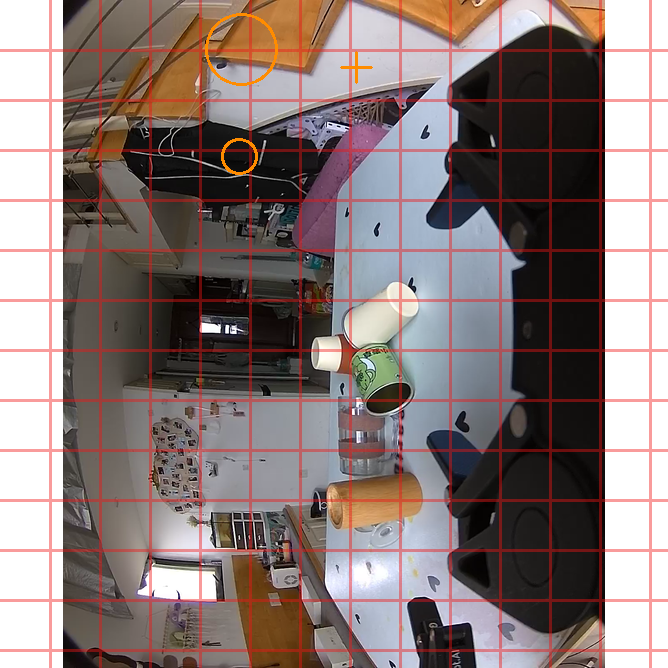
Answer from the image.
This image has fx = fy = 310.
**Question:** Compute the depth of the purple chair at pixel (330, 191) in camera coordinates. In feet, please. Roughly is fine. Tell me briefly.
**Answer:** Its depth is about 3ft.

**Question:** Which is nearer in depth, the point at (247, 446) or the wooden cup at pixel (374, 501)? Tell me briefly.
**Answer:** The wooden cup at pixel (374, 501).

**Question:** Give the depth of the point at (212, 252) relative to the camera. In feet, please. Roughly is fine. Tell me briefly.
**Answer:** About 8ft.

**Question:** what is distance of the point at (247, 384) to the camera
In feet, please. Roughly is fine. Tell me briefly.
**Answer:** Roughly 10ft from the viewpoint.

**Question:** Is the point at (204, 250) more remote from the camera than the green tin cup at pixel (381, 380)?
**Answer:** yes

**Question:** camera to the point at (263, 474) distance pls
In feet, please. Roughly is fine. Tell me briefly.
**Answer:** Approximately 8ft.

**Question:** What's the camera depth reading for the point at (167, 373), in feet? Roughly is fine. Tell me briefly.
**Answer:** It's roughly 10ft from the lens.

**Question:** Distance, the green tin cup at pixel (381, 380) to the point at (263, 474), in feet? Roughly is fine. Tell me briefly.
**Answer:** My estimate is 8ft.

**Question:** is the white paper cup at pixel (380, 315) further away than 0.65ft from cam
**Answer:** yes

